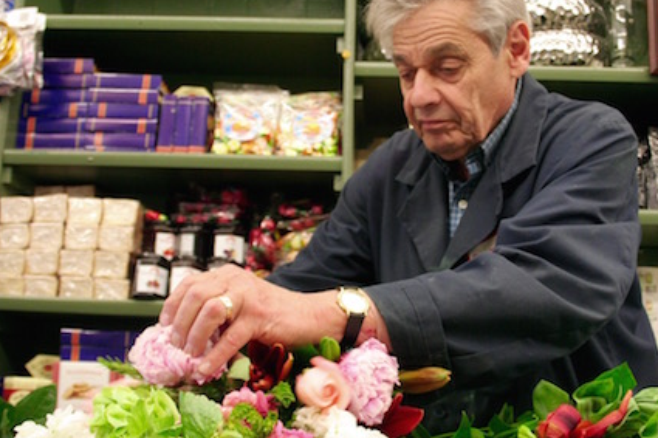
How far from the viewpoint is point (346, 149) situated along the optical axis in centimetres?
208

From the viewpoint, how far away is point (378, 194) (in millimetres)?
1384

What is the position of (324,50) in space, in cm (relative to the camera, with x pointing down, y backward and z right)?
(-53, -233, -1)

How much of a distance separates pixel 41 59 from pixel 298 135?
799mm

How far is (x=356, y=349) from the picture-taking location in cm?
67

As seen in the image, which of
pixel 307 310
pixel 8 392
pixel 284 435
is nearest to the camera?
pixel 284 435

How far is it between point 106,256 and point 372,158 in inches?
39.3

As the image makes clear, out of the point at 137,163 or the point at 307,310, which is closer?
the point at 307,310

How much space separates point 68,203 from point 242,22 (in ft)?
2.39

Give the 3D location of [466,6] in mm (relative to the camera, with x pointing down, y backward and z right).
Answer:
(-341, -1168, 221)

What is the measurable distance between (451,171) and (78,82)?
1425 millimetres

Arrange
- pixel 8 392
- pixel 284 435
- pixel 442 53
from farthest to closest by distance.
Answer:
pixel 8 392 → pixel 442 53 → pixel 284 435

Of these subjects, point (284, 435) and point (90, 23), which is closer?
point (284, 435)

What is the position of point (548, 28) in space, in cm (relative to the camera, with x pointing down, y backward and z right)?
(-55, -209, 64)

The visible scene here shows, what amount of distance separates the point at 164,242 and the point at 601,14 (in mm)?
1438

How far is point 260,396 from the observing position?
57 cm

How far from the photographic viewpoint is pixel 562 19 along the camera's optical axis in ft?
6.82

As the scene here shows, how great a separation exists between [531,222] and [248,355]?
0.43 metres

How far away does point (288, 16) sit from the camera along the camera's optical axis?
2643 mm

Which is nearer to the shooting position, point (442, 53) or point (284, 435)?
point (284, 435)

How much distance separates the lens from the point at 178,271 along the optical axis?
2.09m

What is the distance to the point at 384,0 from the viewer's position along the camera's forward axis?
120cm

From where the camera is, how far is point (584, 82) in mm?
2131
